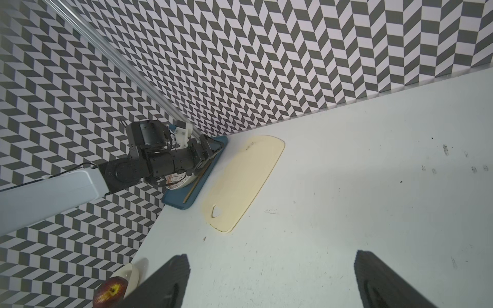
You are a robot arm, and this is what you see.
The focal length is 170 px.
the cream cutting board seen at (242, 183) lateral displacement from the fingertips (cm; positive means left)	3.0
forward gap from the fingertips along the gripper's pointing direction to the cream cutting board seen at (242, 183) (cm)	31.4
